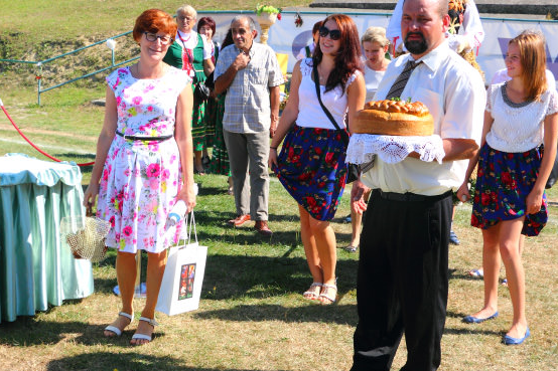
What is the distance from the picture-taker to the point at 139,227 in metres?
3.85

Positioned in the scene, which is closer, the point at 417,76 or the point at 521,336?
the point at 417,76

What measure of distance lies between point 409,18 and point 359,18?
32.4 feet

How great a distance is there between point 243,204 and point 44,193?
2793 mm

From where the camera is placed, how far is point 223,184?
862 cm

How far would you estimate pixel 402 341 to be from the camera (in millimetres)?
4251

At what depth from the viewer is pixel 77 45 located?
2076 centimetres

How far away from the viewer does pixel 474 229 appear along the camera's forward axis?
22.6 ft

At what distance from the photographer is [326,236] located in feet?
15.7

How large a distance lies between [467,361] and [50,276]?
2654mm

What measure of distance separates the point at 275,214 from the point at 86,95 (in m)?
11.4

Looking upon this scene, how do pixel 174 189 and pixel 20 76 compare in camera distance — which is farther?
pixel 20 76

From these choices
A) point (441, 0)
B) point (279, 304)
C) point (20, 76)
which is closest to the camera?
point (441, 0)

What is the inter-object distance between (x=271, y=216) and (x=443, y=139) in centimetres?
422

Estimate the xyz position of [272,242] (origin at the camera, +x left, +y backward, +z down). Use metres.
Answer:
(0.06, -6.24, 0.54)

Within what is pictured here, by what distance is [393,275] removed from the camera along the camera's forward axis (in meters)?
3.35

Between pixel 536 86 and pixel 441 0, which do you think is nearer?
pixel 441 0

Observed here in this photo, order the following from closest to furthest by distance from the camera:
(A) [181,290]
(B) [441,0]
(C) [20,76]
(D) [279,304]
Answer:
(B) [441,0]
(A) [181,290]
(D) [279,304]
(C) [20,76]

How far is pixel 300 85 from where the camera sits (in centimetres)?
472

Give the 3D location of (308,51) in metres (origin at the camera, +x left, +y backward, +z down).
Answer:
(-0.22, -5.00, -1.01)

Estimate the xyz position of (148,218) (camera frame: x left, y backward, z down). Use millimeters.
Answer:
(759, -3850, 193)

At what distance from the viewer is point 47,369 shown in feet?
12.0

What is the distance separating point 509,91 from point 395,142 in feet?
5.91
